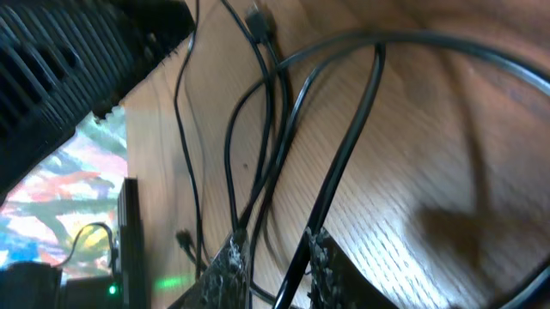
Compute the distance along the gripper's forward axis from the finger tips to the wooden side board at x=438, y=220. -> 0.4 inches or so.
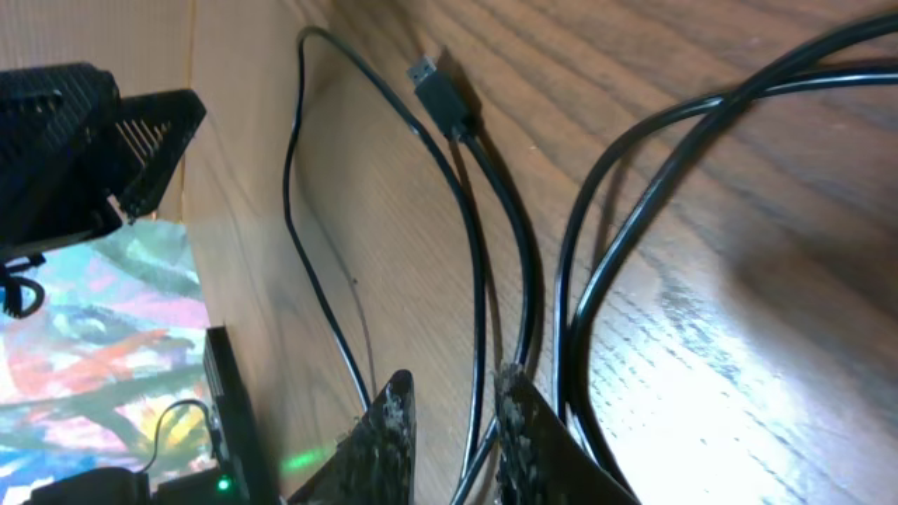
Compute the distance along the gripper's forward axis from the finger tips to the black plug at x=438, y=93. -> 4.8 inches or so.
